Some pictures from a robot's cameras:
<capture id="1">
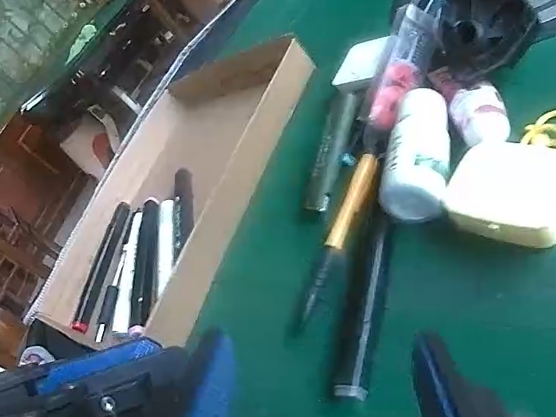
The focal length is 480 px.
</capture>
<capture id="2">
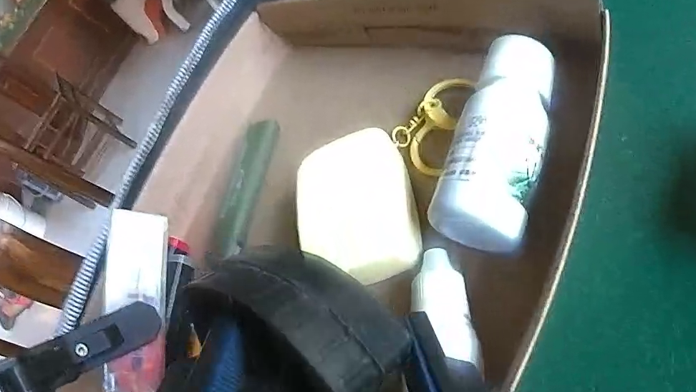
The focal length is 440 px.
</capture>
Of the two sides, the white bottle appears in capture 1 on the right.
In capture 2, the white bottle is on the right.
